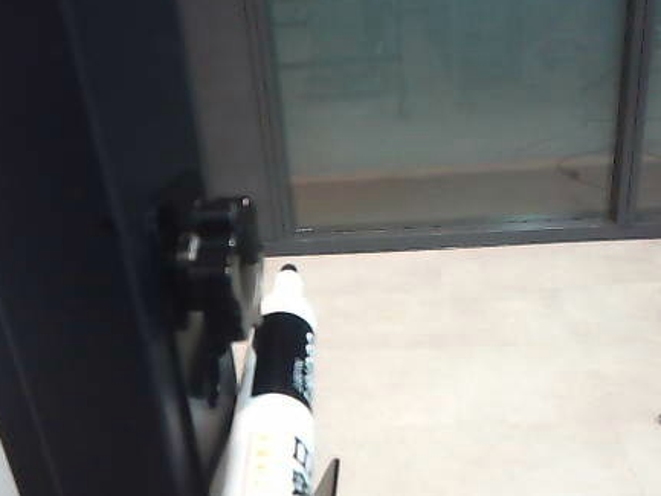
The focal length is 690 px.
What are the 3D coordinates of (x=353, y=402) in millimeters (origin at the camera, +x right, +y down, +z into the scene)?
(51, 342, 1525)

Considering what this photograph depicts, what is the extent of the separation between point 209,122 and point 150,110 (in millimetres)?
2024

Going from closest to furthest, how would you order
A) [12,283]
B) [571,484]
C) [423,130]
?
[12,283]
[571,484]
[423,130]

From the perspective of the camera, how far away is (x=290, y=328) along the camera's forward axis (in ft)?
0.456

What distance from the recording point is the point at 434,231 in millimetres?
2153

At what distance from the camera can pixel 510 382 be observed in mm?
1550

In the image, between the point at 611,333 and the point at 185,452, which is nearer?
the point at 185,452

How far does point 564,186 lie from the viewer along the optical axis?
6.823 ft

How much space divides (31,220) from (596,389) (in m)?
1.577

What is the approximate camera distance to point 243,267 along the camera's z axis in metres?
0.102

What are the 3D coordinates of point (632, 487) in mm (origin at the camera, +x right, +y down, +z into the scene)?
(538, 427, 1234)

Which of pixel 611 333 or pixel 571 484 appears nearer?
pixel 571 484

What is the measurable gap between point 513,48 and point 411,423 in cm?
108.2

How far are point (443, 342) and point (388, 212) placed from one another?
1.825 feet

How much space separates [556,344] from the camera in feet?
5.521

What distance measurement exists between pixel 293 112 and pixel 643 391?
3.871 feet

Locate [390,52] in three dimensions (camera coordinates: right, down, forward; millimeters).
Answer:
(164, -538, 1952)

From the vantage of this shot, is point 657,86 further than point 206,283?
Yes

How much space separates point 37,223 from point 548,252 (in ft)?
7.152

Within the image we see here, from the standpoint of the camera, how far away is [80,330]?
0.092 meters

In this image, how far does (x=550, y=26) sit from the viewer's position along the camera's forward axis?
190.2cm

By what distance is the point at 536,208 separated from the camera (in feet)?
6.930

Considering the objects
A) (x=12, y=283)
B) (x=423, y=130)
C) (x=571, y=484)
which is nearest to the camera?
(x=12, y=283)
